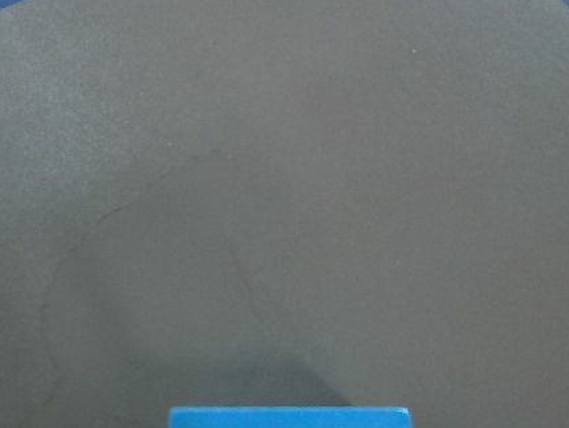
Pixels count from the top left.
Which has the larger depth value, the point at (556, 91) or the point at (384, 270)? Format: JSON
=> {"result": "point at (556, 91)"}
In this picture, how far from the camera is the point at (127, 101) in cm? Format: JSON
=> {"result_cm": 20.7}
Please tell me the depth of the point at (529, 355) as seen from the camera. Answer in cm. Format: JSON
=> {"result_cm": 20.0}
